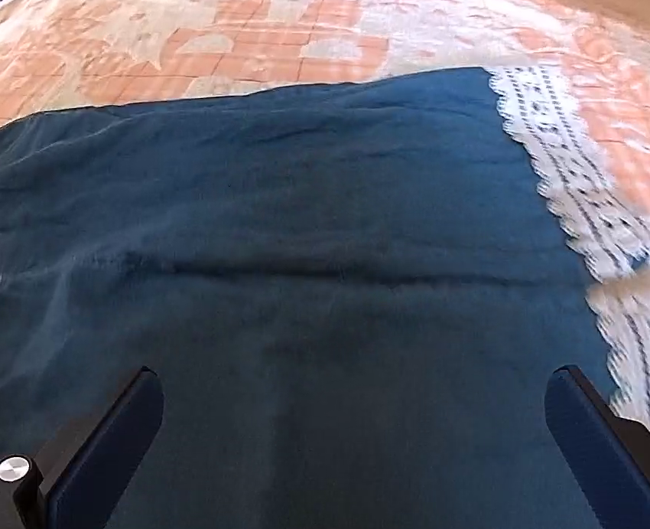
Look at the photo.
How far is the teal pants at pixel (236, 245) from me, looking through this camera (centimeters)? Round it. About 22 cm.
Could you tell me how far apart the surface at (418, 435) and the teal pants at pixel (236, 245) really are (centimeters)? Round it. About 12 cm.
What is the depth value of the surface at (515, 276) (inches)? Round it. About 8 in.
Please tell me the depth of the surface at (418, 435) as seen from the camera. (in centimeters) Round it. About 17 cm.
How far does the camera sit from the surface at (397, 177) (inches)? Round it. About 11 in.
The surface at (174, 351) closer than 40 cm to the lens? Yes.
